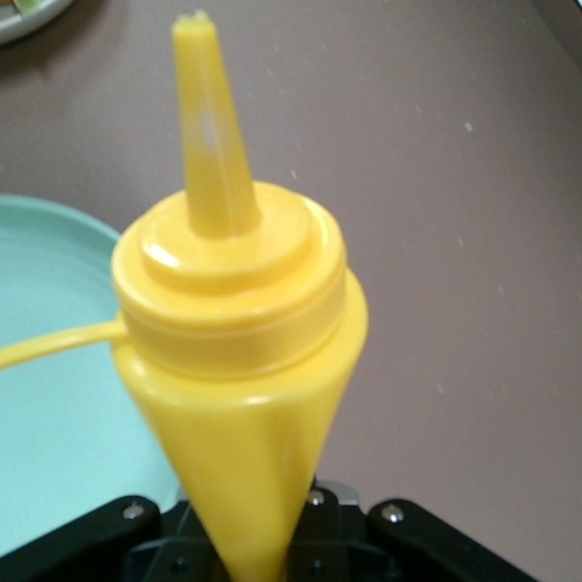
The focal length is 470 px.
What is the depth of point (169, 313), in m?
0.08
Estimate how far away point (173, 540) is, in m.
0.10
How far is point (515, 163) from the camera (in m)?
0.31
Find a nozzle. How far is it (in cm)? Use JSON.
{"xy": [220, 190], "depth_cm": 8.2}
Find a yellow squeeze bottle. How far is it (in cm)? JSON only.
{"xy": [244, 312], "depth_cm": 7.8}
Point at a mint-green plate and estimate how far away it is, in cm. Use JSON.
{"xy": [29, 445], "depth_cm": 21.1}
